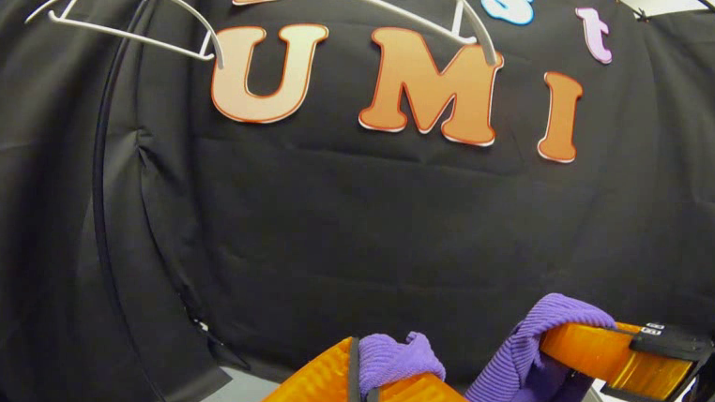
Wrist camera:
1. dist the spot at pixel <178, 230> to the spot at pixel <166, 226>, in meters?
0.047 m
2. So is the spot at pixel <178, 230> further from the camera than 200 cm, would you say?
no
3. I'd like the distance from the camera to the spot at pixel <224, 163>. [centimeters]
76.0 cm
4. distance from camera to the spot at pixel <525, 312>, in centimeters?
72.9 cm
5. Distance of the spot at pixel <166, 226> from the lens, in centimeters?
74.5 cm
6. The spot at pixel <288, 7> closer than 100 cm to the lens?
yes
